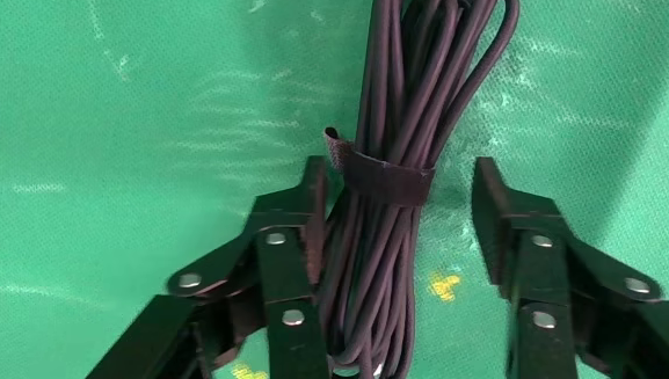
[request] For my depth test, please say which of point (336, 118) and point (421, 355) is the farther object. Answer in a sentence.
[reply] Comparing point (421, 355) and point (336, 118), the more distant object is point (421, 355).
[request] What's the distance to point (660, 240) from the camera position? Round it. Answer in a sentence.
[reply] Along the camera's viewing axis, point (660, 240) is 7in out.
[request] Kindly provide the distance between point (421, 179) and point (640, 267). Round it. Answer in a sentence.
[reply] Measured in 3D, the distance from point (421, 179) to point (640, 267) is 4in.
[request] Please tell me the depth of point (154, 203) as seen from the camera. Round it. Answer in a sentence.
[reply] The z-distance from the camera to point (154, 203) is 7in.
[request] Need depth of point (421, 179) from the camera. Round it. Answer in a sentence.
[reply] The scene depth at point (421, 179) is 6in.
